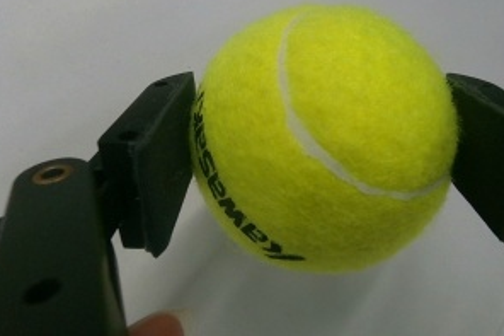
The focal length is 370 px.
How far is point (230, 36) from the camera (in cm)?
18.0
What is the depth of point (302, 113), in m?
0.077
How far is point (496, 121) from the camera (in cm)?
8.6
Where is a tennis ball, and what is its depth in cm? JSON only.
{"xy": [322, 135], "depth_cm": 7.6}
